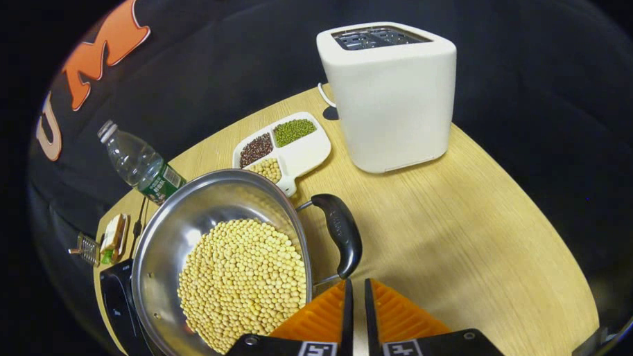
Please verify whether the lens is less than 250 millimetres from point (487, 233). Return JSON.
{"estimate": true}

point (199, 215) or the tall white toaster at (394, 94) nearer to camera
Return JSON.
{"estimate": "tall white toaster at (394, 94)"}

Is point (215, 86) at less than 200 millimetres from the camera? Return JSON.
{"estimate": false}

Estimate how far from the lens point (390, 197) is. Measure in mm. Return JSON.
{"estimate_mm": 226}

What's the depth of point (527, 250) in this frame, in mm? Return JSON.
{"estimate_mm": 127}

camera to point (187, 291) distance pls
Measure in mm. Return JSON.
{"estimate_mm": 225}

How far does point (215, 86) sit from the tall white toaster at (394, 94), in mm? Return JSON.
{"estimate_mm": 483}

